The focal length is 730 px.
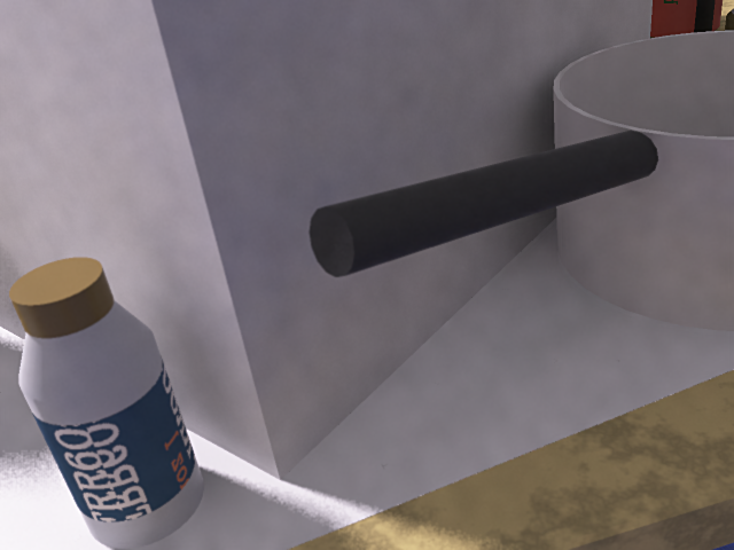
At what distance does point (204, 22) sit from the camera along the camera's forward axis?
215 millimetres

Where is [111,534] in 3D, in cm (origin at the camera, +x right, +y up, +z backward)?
(-9.5, -9.7, -27.1)

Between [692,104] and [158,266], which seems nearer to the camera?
[158,266]

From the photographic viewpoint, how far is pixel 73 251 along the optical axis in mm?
312

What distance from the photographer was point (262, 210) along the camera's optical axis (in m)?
0.251

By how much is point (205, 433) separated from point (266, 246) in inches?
4.17

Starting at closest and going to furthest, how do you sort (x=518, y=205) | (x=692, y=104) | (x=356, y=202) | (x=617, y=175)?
(x=356, y=202) → (x=518, y=205) → (x=617, y=175) → (x=692, y=104)

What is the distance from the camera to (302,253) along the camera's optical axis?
0.273m

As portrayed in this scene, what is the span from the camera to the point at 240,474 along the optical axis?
0.300 metres

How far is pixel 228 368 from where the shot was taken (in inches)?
10.84

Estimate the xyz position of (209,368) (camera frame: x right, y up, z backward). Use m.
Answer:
(-0.062, -0.037, -0.285)

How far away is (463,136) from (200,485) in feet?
0.640

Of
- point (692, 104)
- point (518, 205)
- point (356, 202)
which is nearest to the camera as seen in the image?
point (356, 202)

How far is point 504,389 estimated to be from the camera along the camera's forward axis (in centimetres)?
32.4

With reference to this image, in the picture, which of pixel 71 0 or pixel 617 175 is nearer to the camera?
pixel 71 0

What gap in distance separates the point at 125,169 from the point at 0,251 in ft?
0.511

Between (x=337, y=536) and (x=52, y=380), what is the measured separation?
4.51 inches

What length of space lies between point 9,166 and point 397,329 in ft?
0.602

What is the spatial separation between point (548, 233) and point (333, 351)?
0.193 metres

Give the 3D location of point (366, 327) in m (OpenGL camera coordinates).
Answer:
(0.000, -0.023, -0.318)

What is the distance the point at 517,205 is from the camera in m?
0.255

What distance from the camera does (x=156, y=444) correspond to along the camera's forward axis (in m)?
0.261
